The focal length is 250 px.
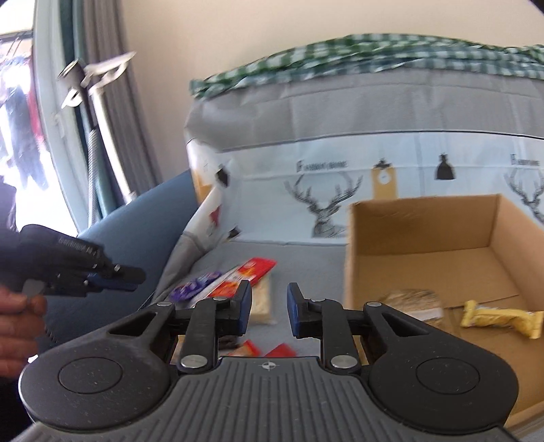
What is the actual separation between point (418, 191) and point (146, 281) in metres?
0.626

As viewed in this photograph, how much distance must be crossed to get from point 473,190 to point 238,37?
2.902 feet

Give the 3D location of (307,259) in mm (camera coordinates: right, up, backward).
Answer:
(75, -61, -491)

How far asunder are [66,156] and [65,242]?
3.406ft

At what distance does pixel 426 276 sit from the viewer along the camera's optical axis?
13.09 inches

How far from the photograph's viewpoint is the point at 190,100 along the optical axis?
0.875m

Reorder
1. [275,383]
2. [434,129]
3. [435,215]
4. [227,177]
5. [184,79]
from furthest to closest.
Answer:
[184,79]
[227,177]
[434,129]
[435,215]
[275,383]

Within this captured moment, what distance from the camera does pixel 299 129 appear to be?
62.9 centimetres

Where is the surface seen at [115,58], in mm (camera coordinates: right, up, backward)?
(-479, 526, -548)

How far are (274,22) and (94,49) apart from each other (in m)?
0.712

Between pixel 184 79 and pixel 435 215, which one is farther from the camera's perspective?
pixel 184 79

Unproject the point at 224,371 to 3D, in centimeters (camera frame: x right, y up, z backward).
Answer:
(-1.1, -3.4, -5.3)

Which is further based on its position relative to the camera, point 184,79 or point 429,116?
point 184,79

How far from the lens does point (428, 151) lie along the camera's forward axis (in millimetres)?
520

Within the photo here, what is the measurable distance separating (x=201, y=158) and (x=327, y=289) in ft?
1.390

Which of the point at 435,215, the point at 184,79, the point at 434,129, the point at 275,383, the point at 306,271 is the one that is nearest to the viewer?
the point at 275,383

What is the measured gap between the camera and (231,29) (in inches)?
27.66

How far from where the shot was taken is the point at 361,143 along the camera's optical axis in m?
0.578

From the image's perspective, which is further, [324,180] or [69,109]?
[69,109]

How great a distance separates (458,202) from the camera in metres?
0.323

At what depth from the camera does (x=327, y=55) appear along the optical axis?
20.81 inches

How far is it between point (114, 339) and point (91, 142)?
0.880 meters

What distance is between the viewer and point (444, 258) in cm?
35.2
